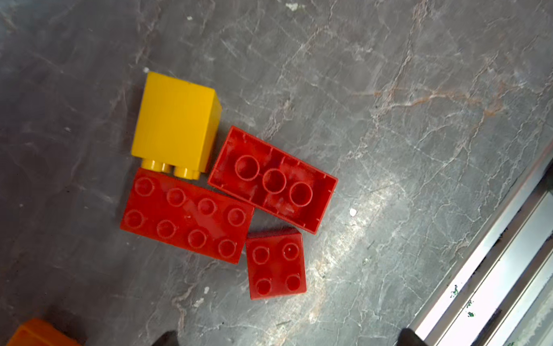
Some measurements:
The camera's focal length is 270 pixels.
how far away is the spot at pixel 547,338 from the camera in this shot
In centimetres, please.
I'd estimate 17.7 cm.
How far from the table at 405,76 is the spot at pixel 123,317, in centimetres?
They're about 22.3 cm apart.
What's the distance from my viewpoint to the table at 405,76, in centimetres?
The camera is 17.9 cm from the table at 405,76.
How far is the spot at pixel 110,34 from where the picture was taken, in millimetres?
I'd say 165 mm.
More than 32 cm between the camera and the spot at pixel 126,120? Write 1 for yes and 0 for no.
0
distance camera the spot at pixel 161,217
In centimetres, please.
14.6 cm from the camera.
